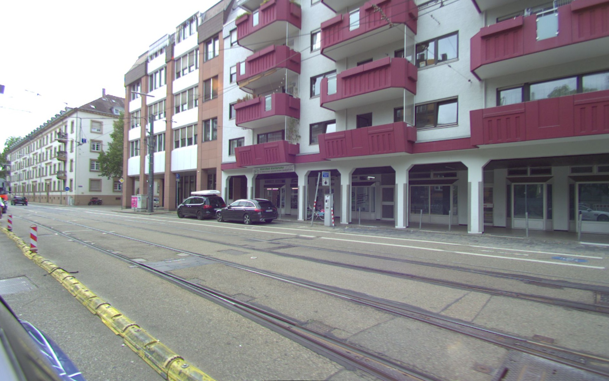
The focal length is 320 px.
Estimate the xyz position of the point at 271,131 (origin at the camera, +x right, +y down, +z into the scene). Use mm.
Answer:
(-1869, -3788, 21176)

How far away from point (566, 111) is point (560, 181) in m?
5.71

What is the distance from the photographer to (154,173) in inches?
1298

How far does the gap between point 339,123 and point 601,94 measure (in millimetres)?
10585

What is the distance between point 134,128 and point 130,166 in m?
4.41

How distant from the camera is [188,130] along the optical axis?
95.7 ft

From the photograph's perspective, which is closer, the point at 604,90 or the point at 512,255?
the point at 512,255

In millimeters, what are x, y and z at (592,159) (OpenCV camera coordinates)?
(12540, -1254, 13581)

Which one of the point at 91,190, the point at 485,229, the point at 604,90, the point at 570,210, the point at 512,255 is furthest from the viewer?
the point at 91,190

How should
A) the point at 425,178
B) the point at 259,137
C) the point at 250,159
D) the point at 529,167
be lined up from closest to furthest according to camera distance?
1. the point at 529,167
2. the point at 425,178
3. the point at 250,159
4. the point at 259,137

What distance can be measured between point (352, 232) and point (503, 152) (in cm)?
675

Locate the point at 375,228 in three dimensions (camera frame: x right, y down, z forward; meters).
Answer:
(3.70, 1.87, 15.51)

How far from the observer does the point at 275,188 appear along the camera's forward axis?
85.6 ft

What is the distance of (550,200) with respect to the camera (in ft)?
47.5

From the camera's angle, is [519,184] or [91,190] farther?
[91,190]

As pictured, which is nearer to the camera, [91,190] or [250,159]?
[250,159]

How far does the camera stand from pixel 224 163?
81.4ft

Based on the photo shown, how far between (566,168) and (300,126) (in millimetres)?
13379

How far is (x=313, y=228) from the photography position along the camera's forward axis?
1630cm

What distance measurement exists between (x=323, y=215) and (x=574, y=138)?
1199cm

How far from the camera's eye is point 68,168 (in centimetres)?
5330

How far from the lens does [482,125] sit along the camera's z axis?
38.3 ft

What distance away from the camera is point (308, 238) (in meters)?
11.9
